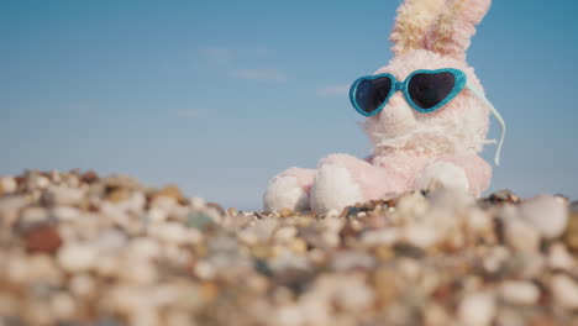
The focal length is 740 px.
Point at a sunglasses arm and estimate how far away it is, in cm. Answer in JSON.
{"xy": [497, 117], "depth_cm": 80.4}
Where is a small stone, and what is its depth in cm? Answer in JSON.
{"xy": [546, 215], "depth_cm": 49.7}
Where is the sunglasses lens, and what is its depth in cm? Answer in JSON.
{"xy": [430, 89], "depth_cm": 77.5}
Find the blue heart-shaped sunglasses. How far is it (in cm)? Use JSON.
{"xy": [418, 93], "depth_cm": 77.7}
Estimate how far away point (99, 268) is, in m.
0.432
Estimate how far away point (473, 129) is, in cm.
78.5
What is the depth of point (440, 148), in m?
0.790
